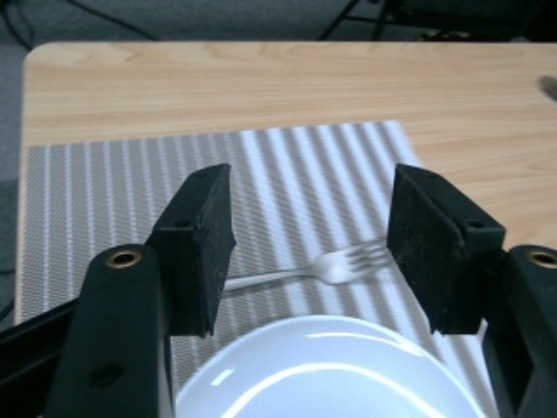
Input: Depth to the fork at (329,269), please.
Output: 26.5 centimetres
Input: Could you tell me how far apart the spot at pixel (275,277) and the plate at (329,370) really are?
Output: 6.7 centimetres
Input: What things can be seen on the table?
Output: A striped placemat, a fork, a pale plate, and part of a dark object at the right edge.
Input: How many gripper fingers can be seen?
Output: Two.
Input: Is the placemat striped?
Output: Yes, it is.
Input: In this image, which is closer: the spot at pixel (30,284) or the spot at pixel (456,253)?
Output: The spot at pixel (456,253)
